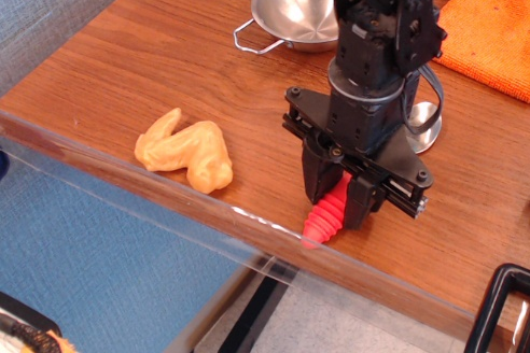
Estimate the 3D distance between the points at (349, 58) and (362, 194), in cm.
8.6
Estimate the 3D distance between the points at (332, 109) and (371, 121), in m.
0.025
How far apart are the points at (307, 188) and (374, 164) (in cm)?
6.8
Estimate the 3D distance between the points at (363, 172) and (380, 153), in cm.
1.9
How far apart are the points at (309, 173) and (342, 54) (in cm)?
9.7
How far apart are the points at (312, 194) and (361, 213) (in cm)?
4.0
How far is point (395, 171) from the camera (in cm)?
35.1
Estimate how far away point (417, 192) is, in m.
0.354
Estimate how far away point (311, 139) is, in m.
0.381
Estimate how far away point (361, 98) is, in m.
0.323
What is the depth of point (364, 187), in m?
0.363
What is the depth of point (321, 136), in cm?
38.1
